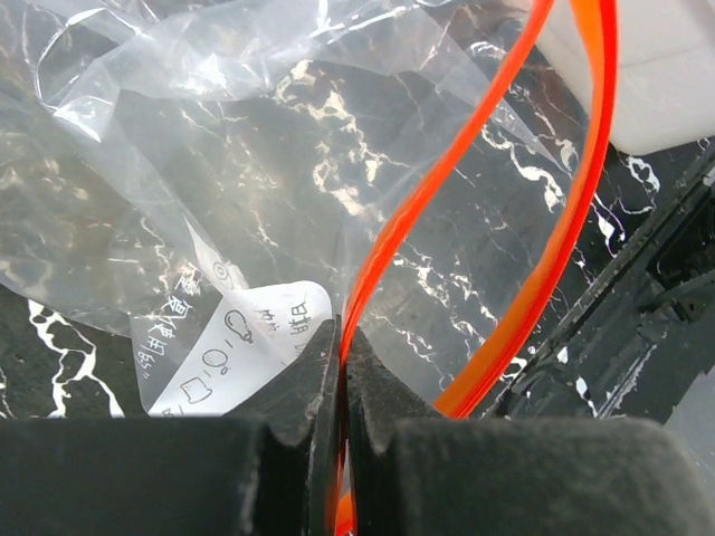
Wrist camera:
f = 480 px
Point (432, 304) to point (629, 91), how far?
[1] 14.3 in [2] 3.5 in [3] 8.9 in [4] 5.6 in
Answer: 3
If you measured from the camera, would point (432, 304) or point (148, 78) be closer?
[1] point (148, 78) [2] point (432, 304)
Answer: 1
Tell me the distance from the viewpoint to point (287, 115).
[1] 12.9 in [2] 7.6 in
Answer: 1
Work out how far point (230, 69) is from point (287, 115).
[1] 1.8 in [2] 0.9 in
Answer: 1
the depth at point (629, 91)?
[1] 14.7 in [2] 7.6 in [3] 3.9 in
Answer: 1
